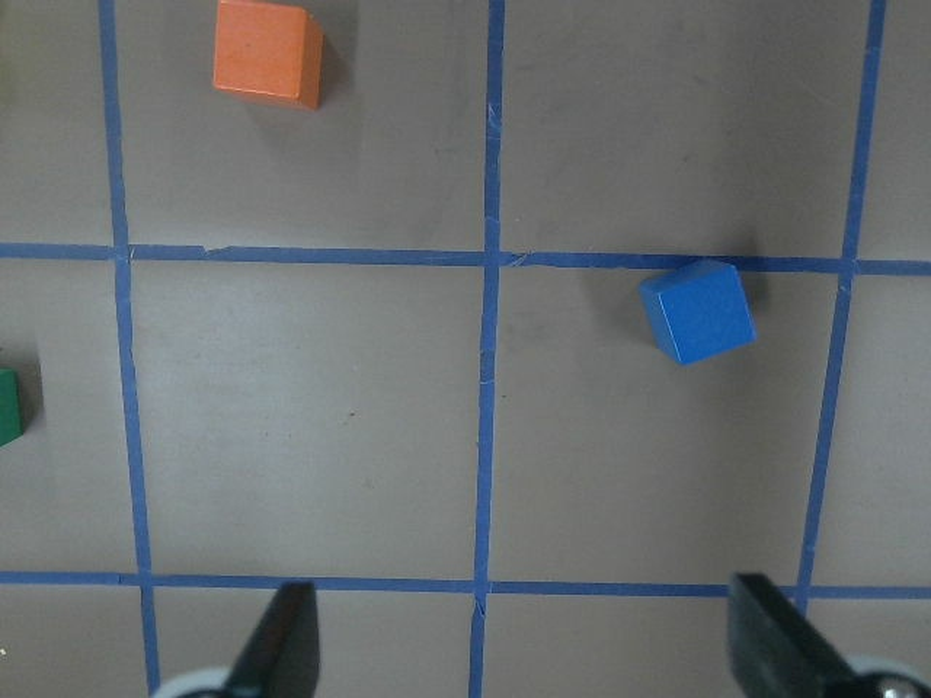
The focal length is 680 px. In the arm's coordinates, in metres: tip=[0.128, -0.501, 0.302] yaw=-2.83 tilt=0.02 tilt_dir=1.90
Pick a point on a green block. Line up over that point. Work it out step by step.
Green block: pixel (10, 422)
Spot straight below the gripper: (486, 373)
Error right in the picture ≈ -0.326 m
Error up in the picture ≈ -0.024 m
Picture right, in the arm's axes = (cos(yaw), sin(yaw)) = (cos(-2.83), sin(-2.83)) = (-0.952, -0.307)
Picture up, in the arm's axes = (-sin(yaw), cos(yaw)) = (0.307, -0.952)
Move = error right × picture right + error up × picture up = -0.326 × (-0.952, -0.307) + (-0.024) × (0.307, -0.952) = (0.303, 0.123) m
Goal = tip + move = (0.128, -0.501) + (0.303, 0.123) = (0.431, -0.378) m
Length of the move = √(0.303² + 0.123²) = 0.327 m
Lined up to begin with (within 0.02 m)? 0.327 ≥ 0.02, so no
